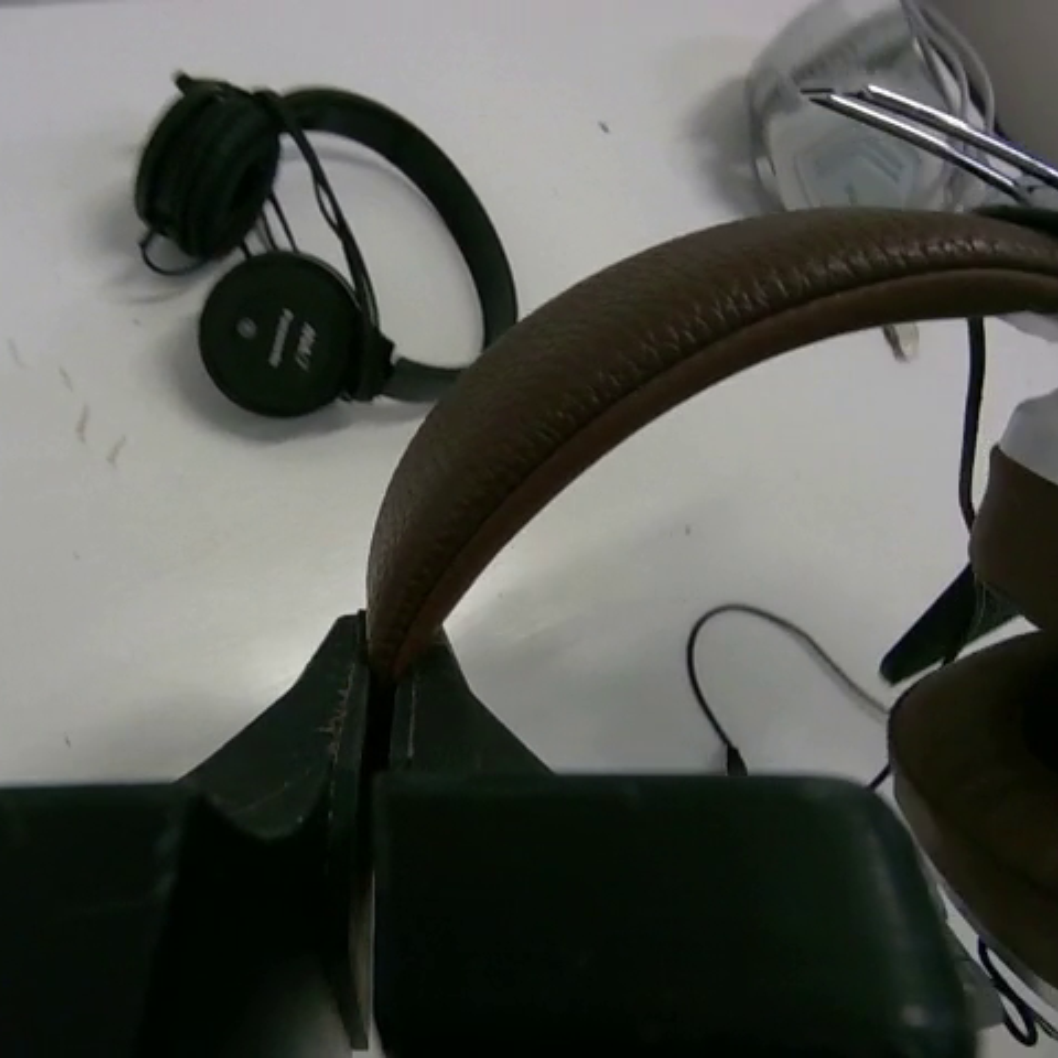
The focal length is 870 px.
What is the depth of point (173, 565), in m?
0.343
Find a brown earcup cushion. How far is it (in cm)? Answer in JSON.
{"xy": [1030, 847], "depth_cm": 14.7}
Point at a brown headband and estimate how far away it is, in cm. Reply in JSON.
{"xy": [721, 298], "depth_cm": 9.9}
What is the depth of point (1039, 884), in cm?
14.6
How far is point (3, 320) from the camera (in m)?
0.352
